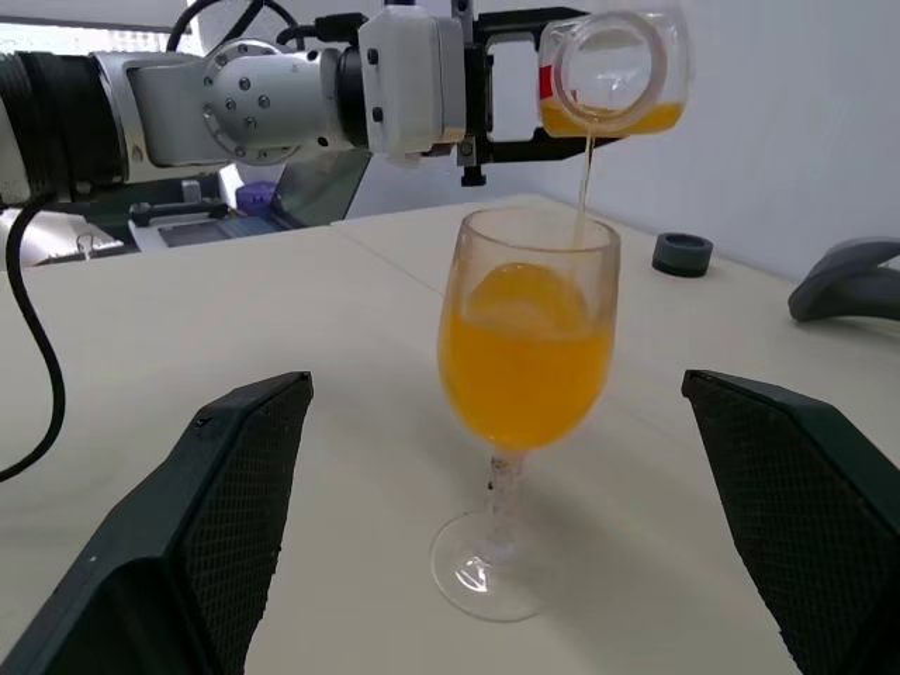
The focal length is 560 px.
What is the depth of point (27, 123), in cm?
22.5
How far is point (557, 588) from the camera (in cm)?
26.2
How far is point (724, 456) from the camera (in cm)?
9.0
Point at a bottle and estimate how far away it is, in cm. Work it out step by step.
Pixel: (641, 63)
Endpoints: (539, 87), (690, 62)
Apparent span = √((690 − 539)² + (87 − 62)²) = 153 px
True span ≈ 5.0 cm
Distance from the camera = focal length × true span / apparent span = 560 × 5.0 / 153 = 18.3 cm
